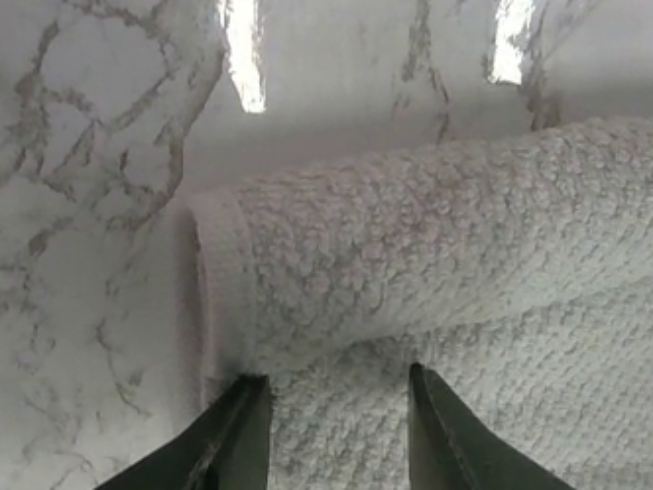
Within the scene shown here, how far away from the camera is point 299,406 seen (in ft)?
0.507

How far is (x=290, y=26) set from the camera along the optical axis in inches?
4.83

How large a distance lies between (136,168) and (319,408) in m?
0.063

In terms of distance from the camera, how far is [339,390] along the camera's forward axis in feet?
0.514

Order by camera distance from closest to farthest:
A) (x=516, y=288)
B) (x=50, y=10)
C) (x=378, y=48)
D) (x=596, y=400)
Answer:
(x=50, y=10) → (x=378, y=48) → (x=516, y=288) → (x=596, y=400)

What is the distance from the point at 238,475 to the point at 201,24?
2.62 inches

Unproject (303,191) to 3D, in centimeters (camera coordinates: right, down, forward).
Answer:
(-0.4, -0.9, 13.5)

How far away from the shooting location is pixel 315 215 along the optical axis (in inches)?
5.31

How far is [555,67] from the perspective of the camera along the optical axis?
14.4cm

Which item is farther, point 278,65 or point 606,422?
point 606,422

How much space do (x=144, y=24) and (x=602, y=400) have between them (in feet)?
0.462

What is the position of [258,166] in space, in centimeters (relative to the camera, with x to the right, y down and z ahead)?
(-1.1, -1.3, 13.2)

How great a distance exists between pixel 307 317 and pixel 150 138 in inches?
1.65

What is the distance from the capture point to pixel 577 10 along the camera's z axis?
140 mm

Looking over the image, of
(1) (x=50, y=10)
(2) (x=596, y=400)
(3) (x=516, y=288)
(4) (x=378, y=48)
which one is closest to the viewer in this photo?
(1) (x=50, y=10)

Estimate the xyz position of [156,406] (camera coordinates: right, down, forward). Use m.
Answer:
(-0.033, 0.031, 0.148)

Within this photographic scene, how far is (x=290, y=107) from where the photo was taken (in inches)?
5.07

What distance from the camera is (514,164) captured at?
0.471 feet

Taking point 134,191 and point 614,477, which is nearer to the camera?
point 134,191

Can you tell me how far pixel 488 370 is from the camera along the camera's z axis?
170 millimetres

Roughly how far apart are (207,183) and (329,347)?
0.040m

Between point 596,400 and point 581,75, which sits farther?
point 596,400

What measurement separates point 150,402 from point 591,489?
122 millimetres
